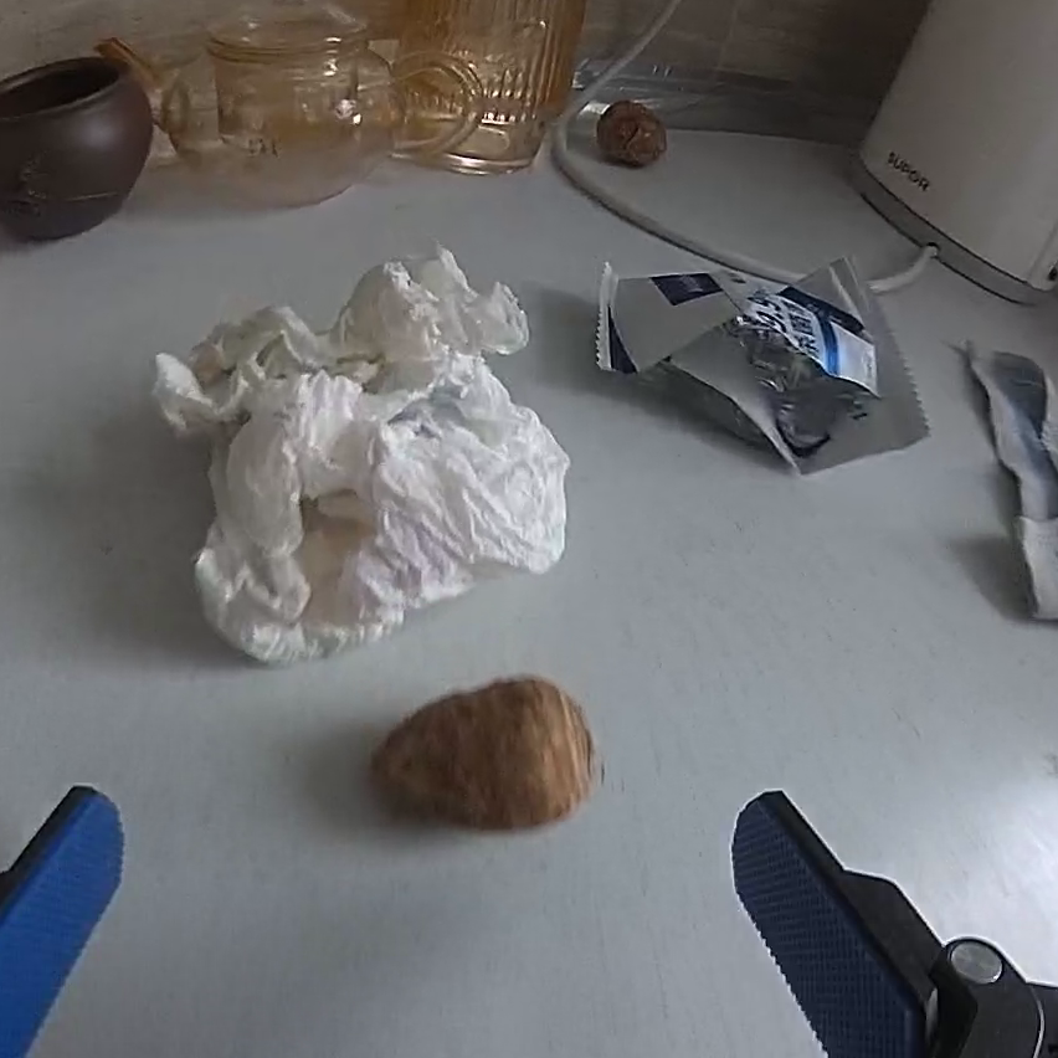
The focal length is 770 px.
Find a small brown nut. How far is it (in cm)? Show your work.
Location: (504, 755)
Opposite edges: (463, 693), (503, 828)
Apparent span = sqrt((503 - 463)^2 + (828 - 693)^2) = 141 px
Physical span ≈ 2.5 cm
Distance = focal length * physical span / apparent span = 770 * 2.5 / 141 = 13.7 cm
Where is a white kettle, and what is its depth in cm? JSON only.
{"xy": [1001, 128], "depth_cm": 25.7}
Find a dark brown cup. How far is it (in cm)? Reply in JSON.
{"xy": [56, 144], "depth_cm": 20.1}
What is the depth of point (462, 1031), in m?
0.124
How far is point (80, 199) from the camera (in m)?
0.224
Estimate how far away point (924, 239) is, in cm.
32.7
